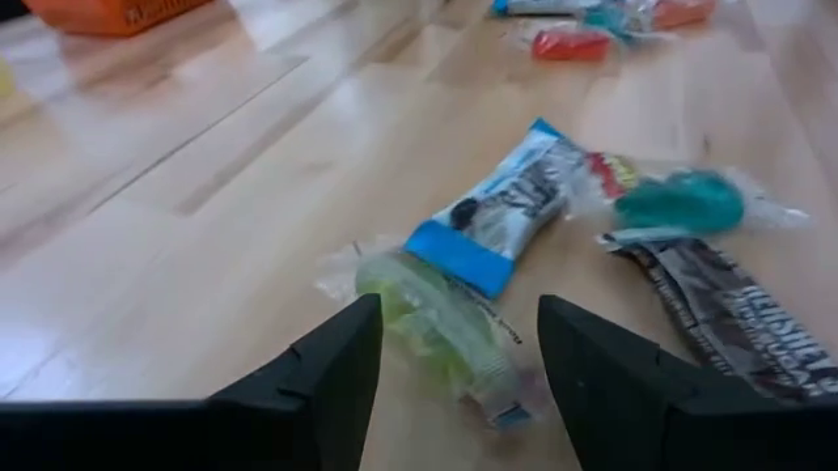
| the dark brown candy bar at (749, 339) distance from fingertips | 2.7 inches |
